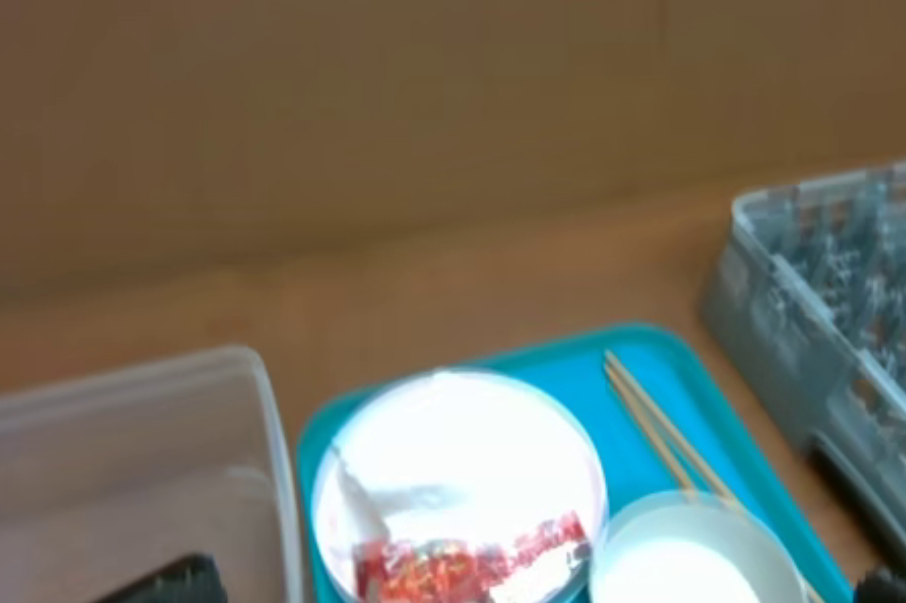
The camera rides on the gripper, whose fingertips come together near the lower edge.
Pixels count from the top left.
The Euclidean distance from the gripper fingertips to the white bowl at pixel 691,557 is 33.6 centimeters.
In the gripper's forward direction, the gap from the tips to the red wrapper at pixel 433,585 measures 20.3 centimeters.
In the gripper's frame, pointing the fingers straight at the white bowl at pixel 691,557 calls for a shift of 9.2 centimeters right and 21.7 centimeters down.
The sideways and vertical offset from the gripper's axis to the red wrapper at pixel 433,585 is 6.0 centimeters left and 20.4 centimeters down.
